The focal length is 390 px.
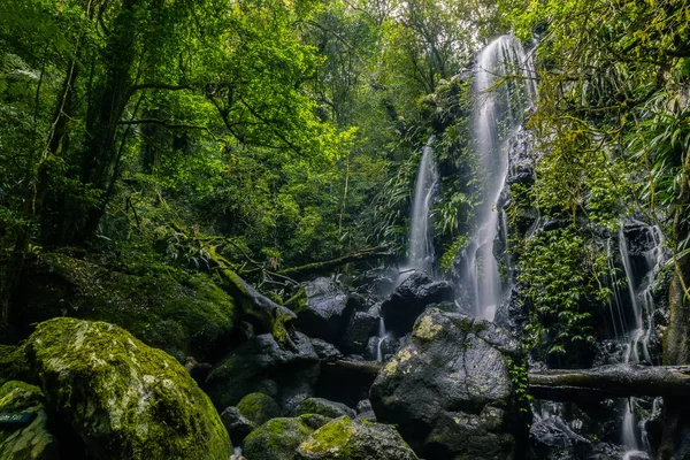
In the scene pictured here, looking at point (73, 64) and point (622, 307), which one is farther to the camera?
point (622, 307)

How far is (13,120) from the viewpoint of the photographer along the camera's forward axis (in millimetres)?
4352

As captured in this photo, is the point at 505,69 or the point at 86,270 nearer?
the point at 86,270

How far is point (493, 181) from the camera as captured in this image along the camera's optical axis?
1170 cm

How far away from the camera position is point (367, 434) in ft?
11.4

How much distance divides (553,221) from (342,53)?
12407mm

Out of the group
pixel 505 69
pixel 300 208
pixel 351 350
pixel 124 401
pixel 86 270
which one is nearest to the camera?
pixel 124 401

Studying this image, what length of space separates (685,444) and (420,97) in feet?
44.6

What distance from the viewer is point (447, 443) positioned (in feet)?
15.0

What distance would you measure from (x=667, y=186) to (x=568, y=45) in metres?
2.06

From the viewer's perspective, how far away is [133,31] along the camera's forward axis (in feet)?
17.5

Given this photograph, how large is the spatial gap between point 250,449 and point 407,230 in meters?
10.4

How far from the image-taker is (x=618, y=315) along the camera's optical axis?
6402 mm

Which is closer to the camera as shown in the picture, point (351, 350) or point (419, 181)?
point (351, 350)

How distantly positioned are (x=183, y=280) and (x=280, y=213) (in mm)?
6026

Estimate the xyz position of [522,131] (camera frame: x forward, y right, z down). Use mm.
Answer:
(10367, 4682, -2591)

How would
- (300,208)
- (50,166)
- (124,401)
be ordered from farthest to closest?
(300,208) > (50,166) > (124,401)

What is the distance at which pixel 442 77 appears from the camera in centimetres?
1544

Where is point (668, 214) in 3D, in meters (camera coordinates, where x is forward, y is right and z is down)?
(4.85, 3.99, -0.19)

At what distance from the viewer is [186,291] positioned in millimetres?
6652

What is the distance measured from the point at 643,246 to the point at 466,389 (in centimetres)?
411

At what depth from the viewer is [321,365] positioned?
722cm

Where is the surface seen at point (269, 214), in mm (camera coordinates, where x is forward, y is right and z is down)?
(12172, -2331, -480)
